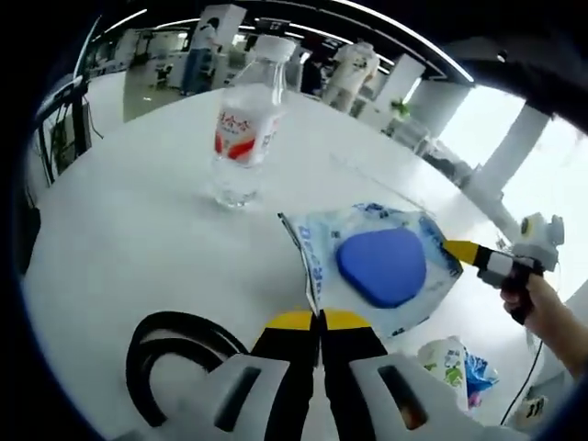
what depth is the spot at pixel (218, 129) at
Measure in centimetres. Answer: Around 14.2 centimetres
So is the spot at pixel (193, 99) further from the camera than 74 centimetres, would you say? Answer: No
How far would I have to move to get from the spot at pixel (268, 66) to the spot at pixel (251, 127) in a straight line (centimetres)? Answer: Around 5.4 centimetres
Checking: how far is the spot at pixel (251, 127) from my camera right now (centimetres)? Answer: Around 13.7 centimetres
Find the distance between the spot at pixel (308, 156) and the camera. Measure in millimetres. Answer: Around 358 millimetres
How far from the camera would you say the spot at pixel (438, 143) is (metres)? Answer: Around 2.980 metres
